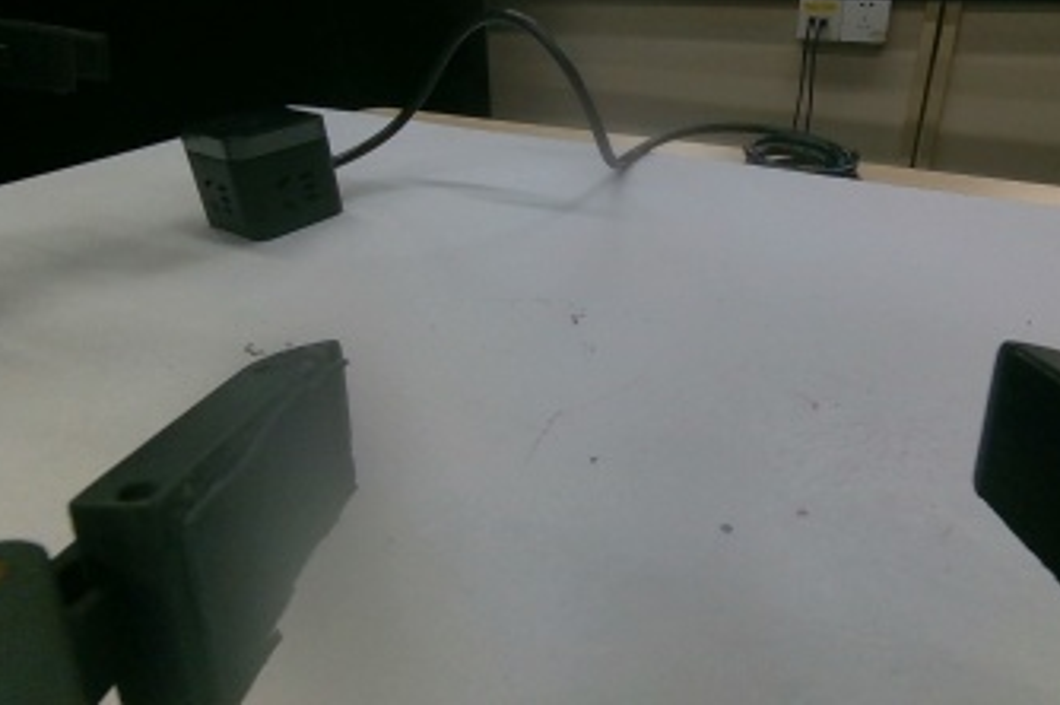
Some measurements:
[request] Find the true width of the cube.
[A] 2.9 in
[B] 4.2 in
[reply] A
